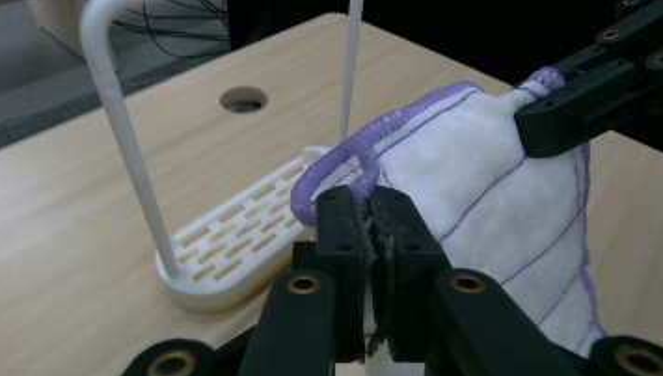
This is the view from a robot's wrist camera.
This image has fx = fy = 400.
Tell me the distance between the camera and the surface at column 393, row 268. Report lengths in centimeters. Leave out the unit.
7.5
Tell me the distance between the camera and the surface at column 416, row 94. Report lengths in centimeters. Leave out the unit.
45.7
Tell me the distance between the camera and the surface at column 259, row 172. Report lengths in centimeters. Leave out the unit.
34.8
Tell me the distance between the camera and the surface at column 47, row 352. Report lengths in centimeters. Leave out the unit.
22.9
Tell me the distance between the camera and the surface at column 69, row 51. Report lengths in centimeters. Leave out the unit.
157.2
Tell me the distance between the camera and the surface at column 233, row 324. Report lengths in centimeters. Leave out the unit.
25.3
i need the depth for the surface at column 516, row 254
Report lengths in centimeters. Leave out the unit.
14.8
What is the true 3D distance from the surface at column 259, row 172 to the surface at column 233, row 324 (centimeters)? Leave out the unit.
13.8
